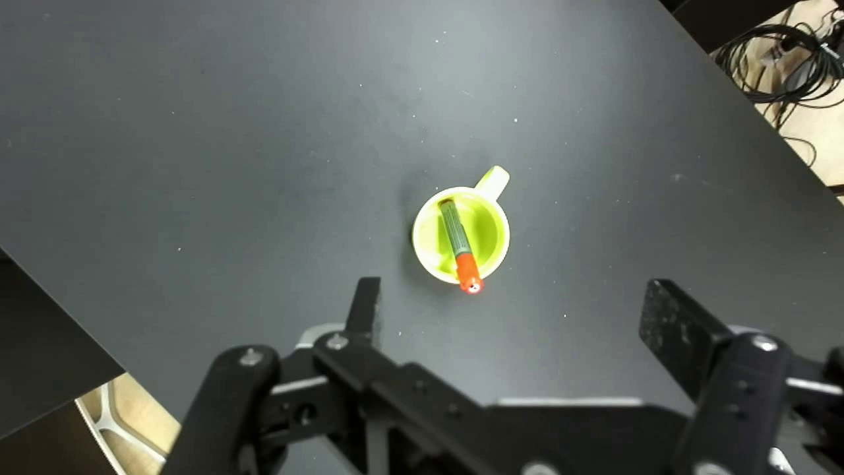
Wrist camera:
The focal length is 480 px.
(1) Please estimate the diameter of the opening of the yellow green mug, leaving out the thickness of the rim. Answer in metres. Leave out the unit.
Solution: 0.076
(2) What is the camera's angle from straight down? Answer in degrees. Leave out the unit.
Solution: 3
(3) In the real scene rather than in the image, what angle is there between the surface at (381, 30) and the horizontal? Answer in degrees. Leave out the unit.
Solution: 0
